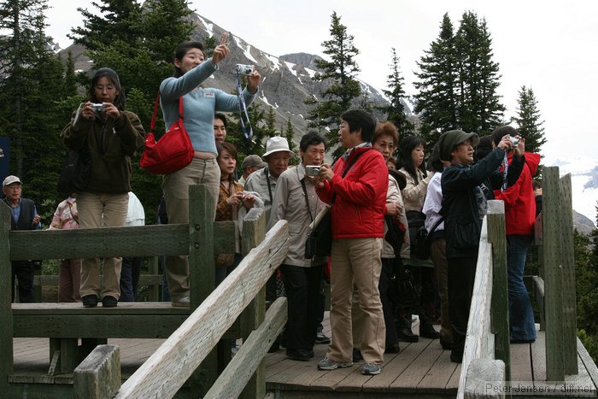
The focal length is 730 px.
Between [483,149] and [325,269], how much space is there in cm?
236

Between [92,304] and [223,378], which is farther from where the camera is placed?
[92,304]

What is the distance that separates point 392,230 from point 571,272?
1.81 meters

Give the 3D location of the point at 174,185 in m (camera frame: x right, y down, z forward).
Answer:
(-0.98, -0.11, 5.77)

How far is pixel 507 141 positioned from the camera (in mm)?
5965

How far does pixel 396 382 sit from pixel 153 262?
8280 mm

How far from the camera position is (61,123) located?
5169cm

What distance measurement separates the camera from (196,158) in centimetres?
581

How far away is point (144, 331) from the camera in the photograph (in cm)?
554

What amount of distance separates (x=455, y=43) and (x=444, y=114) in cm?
646

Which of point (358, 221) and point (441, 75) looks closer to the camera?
point (358, 221)

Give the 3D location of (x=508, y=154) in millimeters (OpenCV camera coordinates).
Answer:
(2065, -446, 7203)

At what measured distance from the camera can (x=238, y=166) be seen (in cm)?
3125

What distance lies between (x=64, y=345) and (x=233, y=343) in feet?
5.11

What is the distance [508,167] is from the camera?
6.85 metres

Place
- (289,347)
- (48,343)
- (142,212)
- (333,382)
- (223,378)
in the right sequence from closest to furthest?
(223,378) < (333,382) < (289,347) < (48,343) < (142,212)

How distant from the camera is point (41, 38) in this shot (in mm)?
52750

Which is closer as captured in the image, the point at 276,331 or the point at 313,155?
the point at 276,331

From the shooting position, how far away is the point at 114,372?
8.75 ft

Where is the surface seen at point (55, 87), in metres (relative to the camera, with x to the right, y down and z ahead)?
(-18.40, -8.47, 55.38)

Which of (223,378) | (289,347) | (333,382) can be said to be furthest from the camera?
(289,347)

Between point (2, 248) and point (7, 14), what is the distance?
161ft

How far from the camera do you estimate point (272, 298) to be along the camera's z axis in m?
7.30
